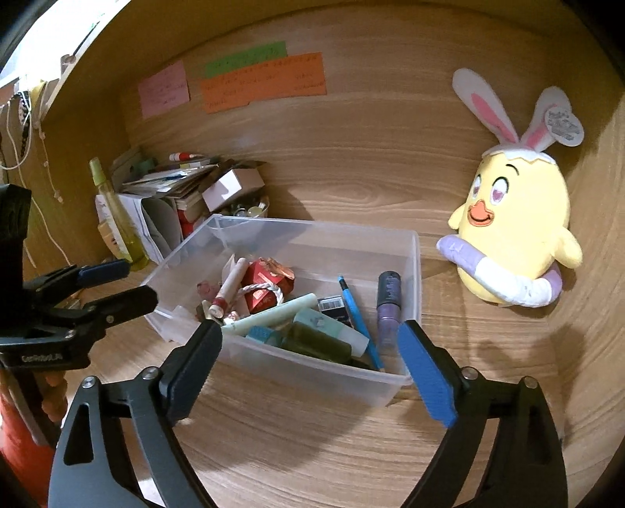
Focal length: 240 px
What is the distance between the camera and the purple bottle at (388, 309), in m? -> about 0.22 m
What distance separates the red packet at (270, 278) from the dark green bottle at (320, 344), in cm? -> about 11 cm
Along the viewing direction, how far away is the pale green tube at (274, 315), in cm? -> about 23 cm
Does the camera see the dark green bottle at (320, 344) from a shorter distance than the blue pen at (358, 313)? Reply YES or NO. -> YES
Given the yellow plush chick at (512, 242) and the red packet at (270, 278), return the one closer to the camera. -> the yellow plush chick
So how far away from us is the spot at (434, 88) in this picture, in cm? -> about 22 cm
